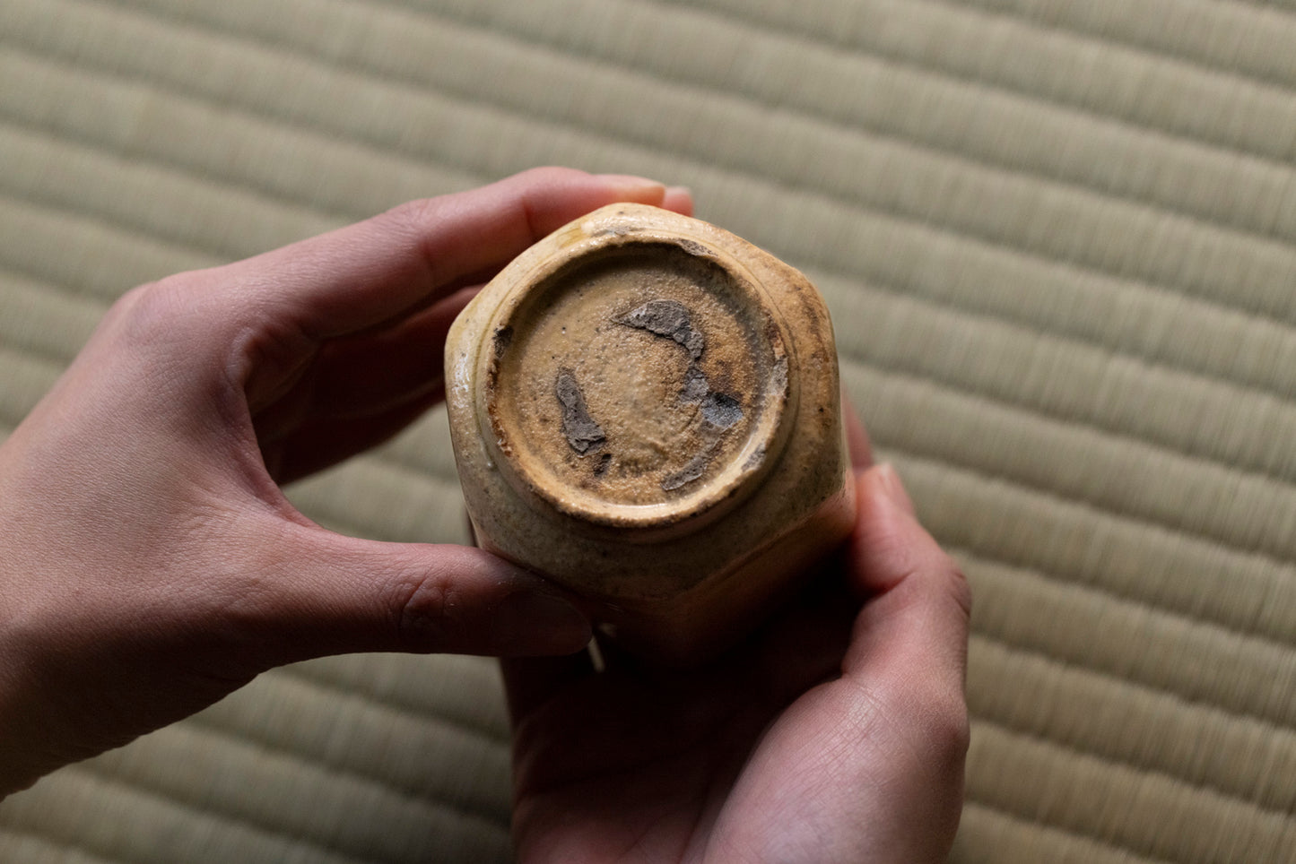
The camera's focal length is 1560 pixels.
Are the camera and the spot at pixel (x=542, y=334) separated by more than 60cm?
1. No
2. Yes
1
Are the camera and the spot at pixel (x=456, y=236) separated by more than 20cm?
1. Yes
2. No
1
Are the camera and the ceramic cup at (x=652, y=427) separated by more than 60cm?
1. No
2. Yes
1
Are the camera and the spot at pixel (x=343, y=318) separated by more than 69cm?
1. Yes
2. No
2
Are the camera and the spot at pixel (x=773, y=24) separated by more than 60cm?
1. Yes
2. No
2
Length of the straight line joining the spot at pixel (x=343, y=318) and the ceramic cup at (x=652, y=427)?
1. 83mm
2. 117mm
1
